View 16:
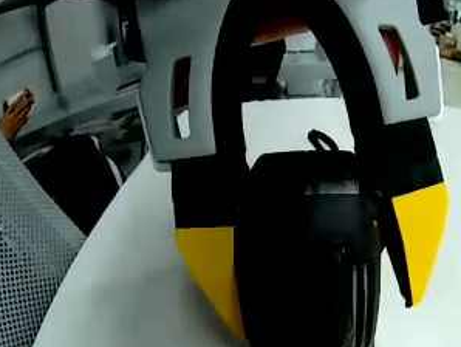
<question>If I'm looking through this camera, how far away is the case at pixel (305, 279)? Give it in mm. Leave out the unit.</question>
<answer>85</answer>
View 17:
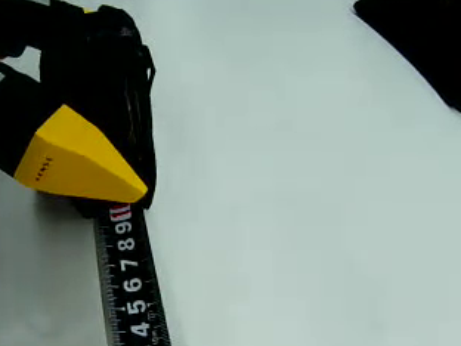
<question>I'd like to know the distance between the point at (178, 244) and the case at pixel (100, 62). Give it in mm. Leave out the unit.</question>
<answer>96</answer>
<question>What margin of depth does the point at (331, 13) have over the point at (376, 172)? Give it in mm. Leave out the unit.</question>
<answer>183</answer>
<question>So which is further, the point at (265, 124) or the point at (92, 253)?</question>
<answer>point at (265, 124)</answer>
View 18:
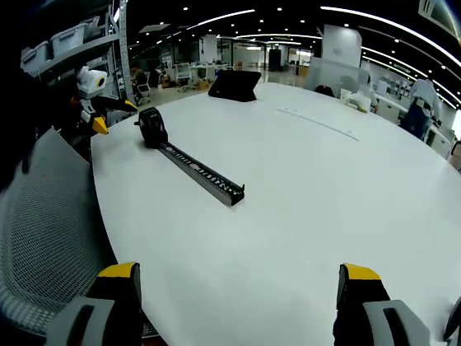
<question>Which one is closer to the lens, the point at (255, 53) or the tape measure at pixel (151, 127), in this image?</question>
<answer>tape measure at pixel (151, 127)</answer>
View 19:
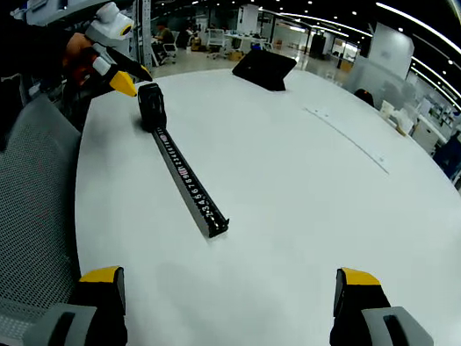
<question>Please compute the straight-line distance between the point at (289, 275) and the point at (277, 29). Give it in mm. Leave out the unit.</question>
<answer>6365</answer>
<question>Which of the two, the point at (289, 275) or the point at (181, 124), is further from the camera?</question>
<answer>point at (181, 124)</answer>
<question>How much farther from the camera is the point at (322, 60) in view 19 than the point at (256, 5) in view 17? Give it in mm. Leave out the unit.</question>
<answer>4163</answer>
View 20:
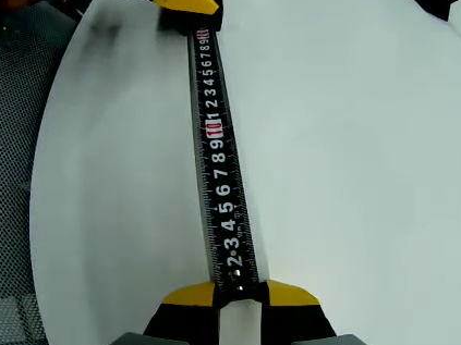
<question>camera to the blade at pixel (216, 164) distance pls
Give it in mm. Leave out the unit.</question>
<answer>131</answer>
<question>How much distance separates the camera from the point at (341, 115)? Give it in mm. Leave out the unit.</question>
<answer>156</answer>
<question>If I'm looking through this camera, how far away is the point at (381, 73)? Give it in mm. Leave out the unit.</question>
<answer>166</answer>
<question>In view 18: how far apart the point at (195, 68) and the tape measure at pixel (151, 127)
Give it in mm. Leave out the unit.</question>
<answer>4771</answer>
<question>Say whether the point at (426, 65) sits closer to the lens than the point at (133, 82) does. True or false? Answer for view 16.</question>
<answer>true</answer>
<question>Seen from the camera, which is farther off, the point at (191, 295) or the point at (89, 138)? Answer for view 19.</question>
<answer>point at (89, 138)</answer>
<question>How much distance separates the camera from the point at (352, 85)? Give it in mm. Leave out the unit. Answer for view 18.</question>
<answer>843</answer>
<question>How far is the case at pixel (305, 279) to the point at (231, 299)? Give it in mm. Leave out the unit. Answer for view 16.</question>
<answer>38</answer>
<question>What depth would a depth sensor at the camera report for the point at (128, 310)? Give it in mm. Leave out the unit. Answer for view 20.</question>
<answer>127</answer>
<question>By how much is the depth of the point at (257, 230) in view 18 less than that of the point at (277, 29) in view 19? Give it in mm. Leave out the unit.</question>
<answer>4174</answer>
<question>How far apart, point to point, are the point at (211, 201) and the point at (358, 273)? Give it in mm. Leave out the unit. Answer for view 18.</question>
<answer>197</answer>
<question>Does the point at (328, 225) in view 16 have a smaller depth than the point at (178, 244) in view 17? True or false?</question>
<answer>true</answer>
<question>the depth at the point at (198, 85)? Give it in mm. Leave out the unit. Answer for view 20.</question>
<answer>149</answer>
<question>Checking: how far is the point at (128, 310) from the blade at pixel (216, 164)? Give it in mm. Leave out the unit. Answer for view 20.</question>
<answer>117</answer>
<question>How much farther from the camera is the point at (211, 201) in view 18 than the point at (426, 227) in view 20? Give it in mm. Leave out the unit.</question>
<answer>110</answer>
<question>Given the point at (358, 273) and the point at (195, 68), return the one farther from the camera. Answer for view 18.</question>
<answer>point at (195, 68)</answer>
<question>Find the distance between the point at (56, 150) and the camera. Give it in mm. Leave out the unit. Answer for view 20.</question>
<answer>165</answer>
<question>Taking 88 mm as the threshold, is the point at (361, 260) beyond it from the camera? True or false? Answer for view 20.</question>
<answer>true</answer>
